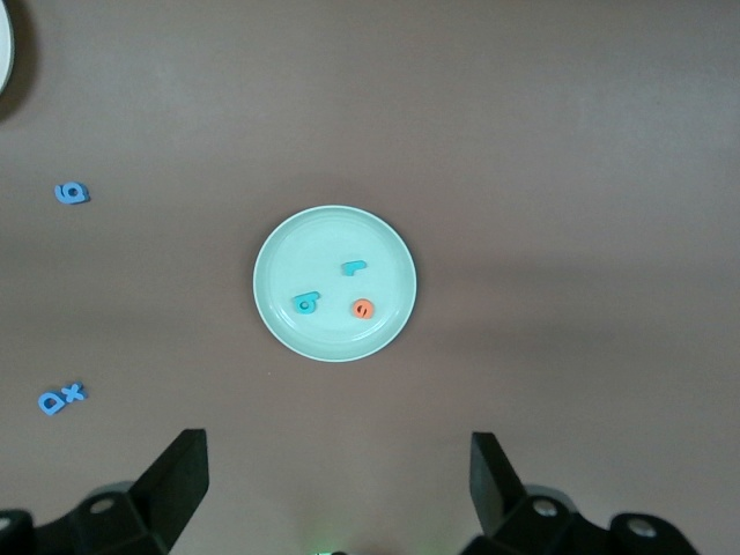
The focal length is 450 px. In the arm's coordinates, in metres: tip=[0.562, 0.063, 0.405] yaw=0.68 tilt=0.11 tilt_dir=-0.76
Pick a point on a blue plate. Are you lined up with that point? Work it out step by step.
Blue plate: at (335, 274)
Spot straight below the gripper: (356, 253)
Offset right in the image ≈ -0.026 m
Offset up in the image ≈ -0.028 m
Image right, in the arm's axes = (cos(yaw), sin(yaw)) = (cos(0.68), sin(0.68)) = (0.778, 0.629)
Image up, in the arm's axes = (-sin(yaw), cos(yaw)) = (-0.629, 0.778)
Move = offset right · image right + offset up · image up = -0.026 · (0.778, 0.629) + (-0.028) · (-0.629, 0.778) = (-0.003, -0.038) m
Goal = tip + move = (0.562, 0.063) + (-0.003, -0.038) = (0.559, 0.025) m
Distance to move = √((-0.003)² + (-0.038)²) = 0.038 m
Lined up (within 0.02 m)? 0.038 ≥ 0.02, so no
